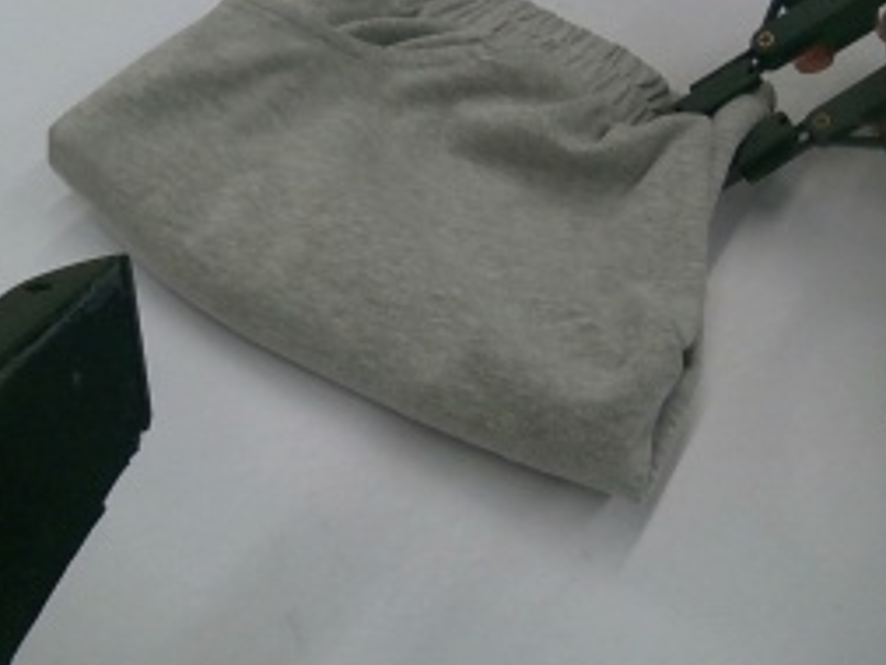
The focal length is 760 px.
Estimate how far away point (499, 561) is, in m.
0.202
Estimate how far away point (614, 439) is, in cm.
19.6
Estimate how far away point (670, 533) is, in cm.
20.9
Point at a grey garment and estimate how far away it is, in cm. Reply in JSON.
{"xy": [397, 173], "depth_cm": 26.4}
